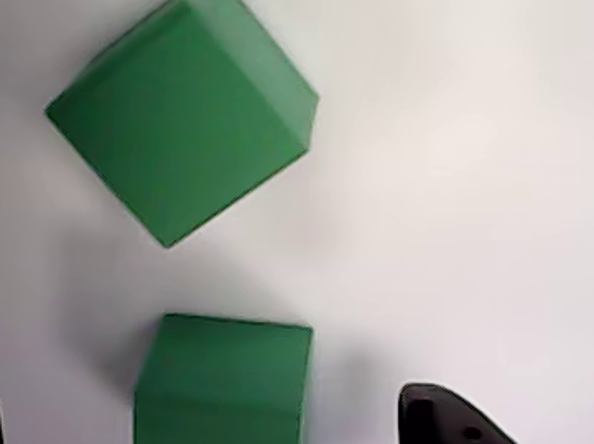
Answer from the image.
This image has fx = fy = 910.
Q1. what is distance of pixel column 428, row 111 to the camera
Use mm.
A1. about 108 millimetres

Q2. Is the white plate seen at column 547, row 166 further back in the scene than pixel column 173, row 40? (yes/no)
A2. yes

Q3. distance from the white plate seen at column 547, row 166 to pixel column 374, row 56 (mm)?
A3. about 26 millimetres

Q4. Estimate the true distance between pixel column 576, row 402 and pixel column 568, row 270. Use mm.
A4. about 22 millimetres

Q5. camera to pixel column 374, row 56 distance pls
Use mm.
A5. about 106 millimetres

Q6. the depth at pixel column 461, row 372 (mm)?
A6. about 123 millimetres

